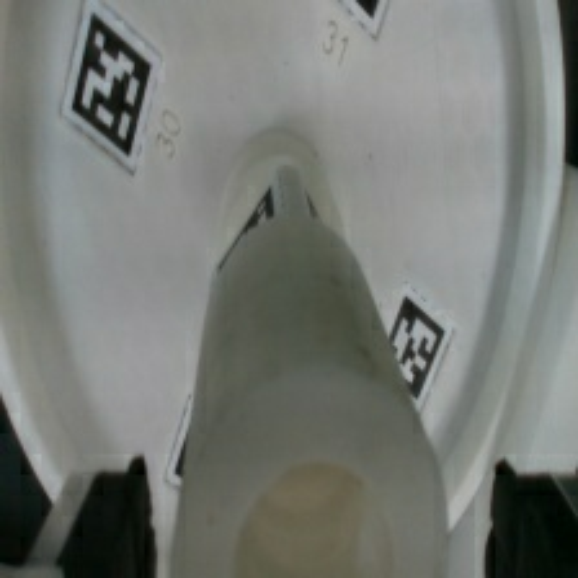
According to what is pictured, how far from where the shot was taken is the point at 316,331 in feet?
0.20

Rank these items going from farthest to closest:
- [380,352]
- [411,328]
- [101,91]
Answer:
1. [411,328]
2. [101,91]
3. [380,352]

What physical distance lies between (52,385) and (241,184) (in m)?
0.09

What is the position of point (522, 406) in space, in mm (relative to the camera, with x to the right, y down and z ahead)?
(90, 27, 160)

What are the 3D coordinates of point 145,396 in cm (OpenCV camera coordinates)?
(-5.9, 2.5, 16.4)

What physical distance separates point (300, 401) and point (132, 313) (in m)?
0.12

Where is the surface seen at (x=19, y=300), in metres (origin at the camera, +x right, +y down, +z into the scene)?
(-0.099, 0.003, 0.148)

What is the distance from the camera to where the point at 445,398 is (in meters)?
0.17

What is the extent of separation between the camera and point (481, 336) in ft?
0.56

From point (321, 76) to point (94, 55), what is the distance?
76 millimetres

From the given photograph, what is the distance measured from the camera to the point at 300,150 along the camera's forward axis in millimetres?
146

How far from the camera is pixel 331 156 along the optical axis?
150 mm

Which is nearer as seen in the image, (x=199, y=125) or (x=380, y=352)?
(x=380, y=352)

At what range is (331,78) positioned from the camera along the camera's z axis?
0.472ft

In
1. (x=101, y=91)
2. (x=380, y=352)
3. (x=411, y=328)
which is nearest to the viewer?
(x=380, y=352)

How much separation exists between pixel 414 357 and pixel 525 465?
46 mm

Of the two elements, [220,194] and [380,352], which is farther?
[220,194]

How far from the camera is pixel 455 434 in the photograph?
0.18 m

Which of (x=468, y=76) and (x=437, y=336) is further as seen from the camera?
(x=437, y=336)

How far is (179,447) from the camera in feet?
0.56

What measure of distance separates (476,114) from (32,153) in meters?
0.16

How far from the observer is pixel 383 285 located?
0.531 feet

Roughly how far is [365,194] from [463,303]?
0.163ft
